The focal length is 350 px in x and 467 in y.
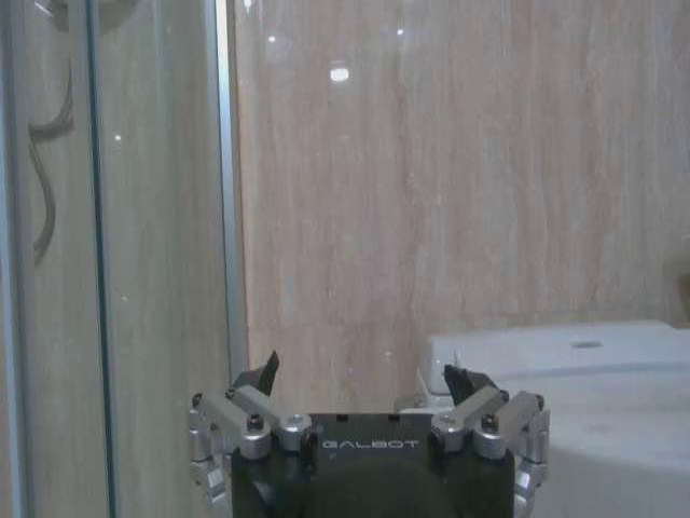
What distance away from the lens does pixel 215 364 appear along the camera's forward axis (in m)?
0.672

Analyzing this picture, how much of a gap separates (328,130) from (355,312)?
28.8cm

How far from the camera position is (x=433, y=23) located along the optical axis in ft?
2.436

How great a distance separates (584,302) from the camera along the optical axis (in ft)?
2.311

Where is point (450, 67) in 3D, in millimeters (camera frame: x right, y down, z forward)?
(209, -311, 736)

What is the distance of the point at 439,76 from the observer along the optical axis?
73.5 centimetres

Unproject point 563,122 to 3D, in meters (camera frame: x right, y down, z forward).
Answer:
(0.442, -0.221, 0.726)

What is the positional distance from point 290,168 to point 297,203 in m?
0.056

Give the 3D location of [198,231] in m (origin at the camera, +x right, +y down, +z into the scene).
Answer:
(-0.296, -0.047, 0.681)

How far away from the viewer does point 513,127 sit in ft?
2.387

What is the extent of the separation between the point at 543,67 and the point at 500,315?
15.84 inches

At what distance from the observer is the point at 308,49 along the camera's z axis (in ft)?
2.419

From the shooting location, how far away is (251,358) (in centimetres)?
70.5

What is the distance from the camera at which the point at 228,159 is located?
27.73 inches

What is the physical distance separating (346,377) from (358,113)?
0.405 m

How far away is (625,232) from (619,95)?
0.215 meters

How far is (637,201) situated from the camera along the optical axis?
0.712 meters

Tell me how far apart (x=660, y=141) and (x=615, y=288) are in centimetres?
24.8
